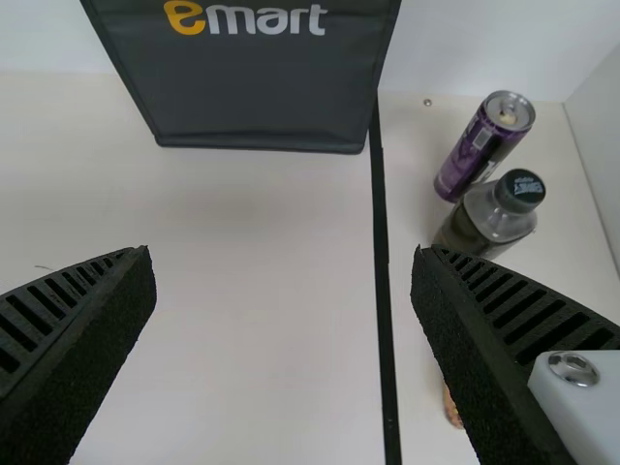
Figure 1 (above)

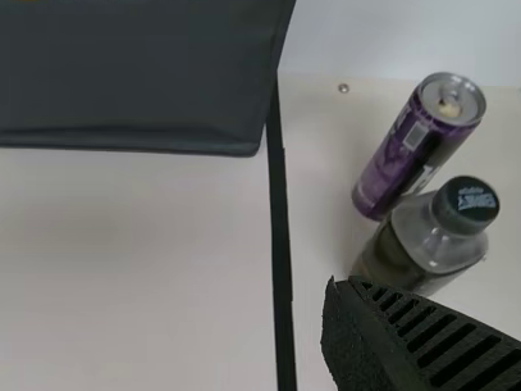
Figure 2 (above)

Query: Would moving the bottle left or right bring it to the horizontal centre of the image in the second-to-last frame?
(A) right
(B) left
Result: B
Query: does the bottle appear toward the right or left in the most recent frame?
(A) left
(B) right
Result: B
